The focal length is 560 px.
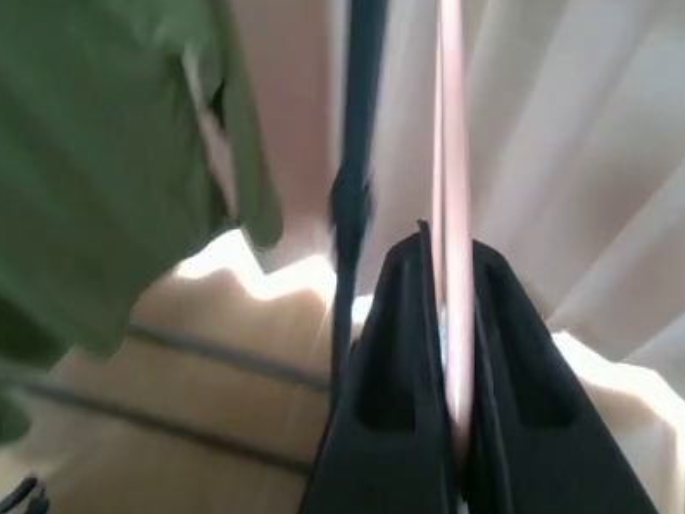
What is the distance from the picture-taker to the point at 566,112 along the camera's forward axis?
2.328 ft

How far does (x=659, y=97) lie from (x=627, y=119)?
5.1 centimetres

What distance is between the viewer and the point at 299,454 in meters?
1.038

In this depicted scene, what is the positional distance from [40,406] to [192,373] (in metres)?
0.273

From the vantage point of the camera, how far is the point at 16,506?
0.989 meters

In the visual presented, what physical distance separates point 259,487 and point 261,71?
0.709 m

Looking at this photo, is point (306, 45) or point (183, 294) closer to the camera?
point (306, 45)

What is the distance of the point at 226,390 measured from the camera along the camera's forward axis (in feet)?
3.551

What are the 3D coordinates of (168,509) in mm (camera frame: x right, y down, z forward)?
(-305, 447, 1003)

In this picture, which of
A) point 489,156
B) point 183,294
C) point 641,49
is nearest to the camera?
point 641,49

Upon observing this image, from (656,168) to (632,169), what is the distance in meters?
0.032

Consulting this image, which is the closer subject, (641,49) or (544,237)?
(641,49)

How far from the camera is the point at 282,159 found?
3.120ft

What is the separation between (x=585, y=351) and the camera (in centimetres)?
115.3

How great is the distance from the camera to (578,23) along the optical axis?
0.593 m

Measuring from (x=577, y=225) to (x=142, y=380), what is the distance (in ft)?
2.754

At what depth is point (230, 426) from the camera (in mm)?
1056

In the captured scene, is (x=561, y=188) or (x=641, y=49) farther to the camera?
(x=561, y=188)

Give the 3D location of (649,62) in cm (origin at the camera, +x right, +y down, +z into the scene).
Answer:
(35.1, -22.2, 61.1)

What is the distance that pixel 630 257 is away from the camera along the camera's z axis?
2.968 ft

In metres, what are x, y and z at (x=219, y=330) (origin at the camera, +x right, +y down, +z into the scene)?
(-0.236, 0.145, 1.125)

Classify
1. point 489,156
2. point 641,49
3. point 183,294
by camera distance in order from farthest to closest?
point 183,294 → point 489,156 → point 641,49

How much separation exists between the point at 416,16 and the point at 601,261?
1.812 ft
